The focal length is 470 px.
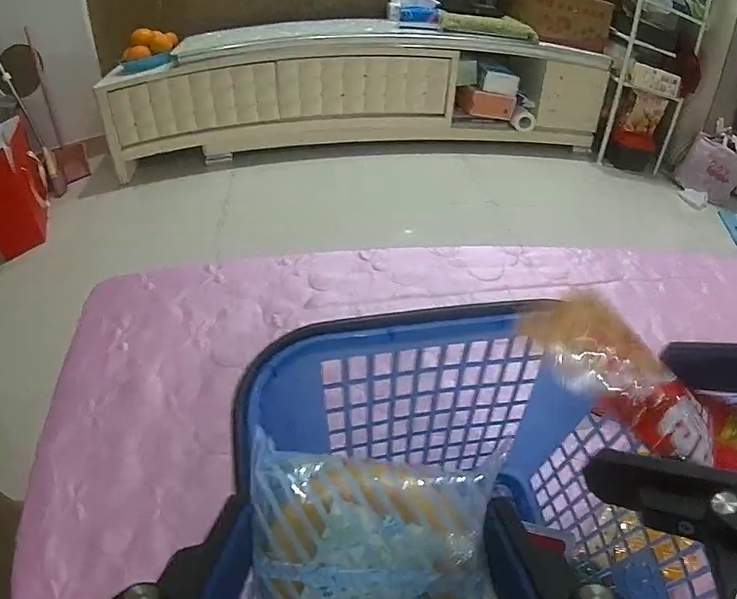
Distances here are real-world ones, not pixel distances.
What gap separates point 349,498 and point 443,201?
128.3 centimetres

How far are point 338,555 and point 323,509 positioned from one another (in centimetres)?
1.2

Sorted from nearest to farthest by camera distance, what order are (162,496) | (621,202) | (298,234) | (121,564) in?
1. (121,564)
2. (162,496)
3. (298,234)
4. (621,202)

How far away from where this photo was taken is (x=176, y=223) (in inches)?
48.98

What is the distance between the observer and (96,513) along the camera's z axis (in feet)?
0.83

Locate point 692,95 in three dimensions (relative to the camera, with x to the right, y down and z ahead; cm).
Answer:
(122.3, -85.1, 136.5)

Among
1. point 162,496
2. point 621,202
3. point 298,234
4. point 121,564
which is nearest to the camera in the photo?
point 121,564

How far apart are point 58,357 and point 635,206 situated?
176.6 centimetres

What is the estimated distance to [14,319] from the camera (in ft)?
3.24

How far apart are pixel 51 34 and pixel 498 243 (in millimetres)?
1742

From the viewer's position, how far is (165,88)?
1257mm

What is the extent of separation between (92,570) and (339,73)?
141.8 cm

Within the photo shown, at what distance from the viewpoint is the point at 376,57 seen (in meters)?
1.32

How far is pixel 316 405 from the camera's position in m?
0.21

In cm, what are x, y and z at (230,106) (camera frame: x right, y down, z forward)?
(-42.6, -62.3, 135.3)

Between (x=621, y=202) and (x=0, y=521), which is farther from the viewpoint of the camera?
(x=621, y=202)

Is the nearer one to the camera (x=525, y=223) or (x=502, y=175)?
(x=525, y=223)

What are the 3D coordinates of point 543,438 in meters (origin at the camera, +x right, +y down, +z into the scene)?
(0.101, 0.077, 0.248)

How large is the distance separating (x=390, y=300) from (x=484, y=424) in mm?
172

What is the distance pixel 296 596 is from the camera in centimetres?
9.6

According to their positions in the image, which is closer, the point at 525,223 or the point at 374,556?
the point at 374,556

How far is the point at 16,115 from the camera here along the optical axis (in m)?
1.18

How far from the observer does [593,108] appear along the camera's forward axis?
1493 millimetres
